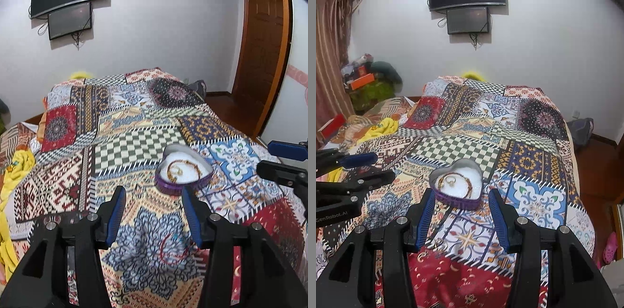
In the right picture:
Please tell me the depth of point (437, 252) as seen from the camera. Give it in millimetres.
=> That's 176 mm.
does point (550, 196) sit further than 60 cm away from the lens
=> No.
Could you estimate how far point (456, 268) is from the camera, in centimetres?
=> It's roughly 15.4 cm from the lens.
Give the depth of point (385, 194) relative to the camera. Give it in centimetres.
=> The depth is 26.2 cm.
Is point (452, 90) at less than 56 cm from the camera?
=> No.
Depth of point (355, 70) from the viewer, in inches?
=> Point (355, 70) sits about 41.6 in away.
